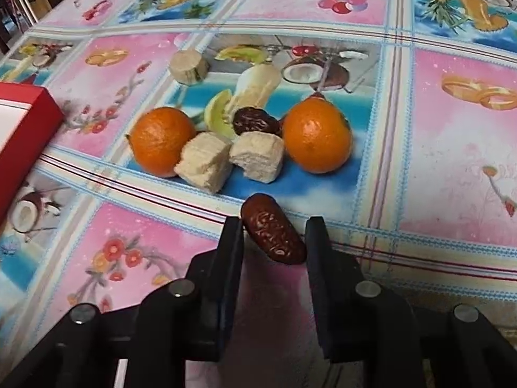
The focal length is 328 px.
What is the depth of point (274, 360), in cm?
10.1
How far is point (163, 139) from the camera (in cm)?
14.0
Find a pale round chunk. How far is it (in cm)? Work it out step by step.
Location: (191, 67)
Opposite edges: (170, 73), (206, 60)
Size in the image = sqrt((206 - 170)^2 + (73 - 60)^2) = 38 px
Actual size ≈ 2.4 cm
Depth = focal length * actual size / size in the image = 328 * 2.4 / 38 = 20.7 cm
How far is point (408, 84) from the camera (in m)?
0.175
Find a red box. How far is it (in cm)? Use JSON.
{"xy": [47, 114], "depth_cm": 19.0}
